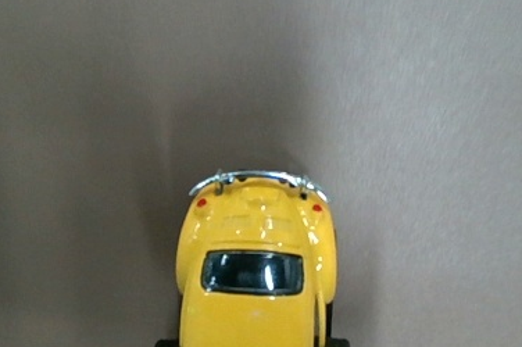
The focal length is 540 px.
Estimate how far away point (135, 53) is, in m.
0.17
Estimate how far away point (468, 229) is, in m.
0.18
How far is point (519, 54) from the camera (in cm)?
16.7
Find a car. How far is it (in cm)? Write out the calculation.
Location: (257, 242)
Endpoints: (179, 330), (326, 333)
Span in the image = sqrt((326 - 179)**2 + (333 - 330)**2) = 147 px
Actual span ~ 3.8 cm
Depth = focal length * actual span / span in the image = 540 * 3.8 / 147 = 14.0 cm
